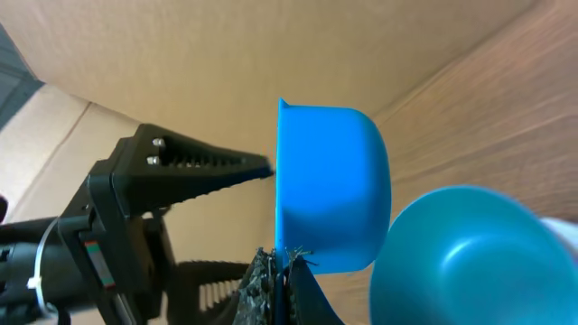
d(the surface at [114, 126], the surface at [430, 308]) - 841 mm
the surface at [385, 253] camera distance - 281 mm
range to the scoop at [330, 189] - 100 mm
depth reading for the surface at [430, 308] - 271 mm
point-to-point distance the surface at [415, 149]–the scoop at [330, 189] - 383 mm
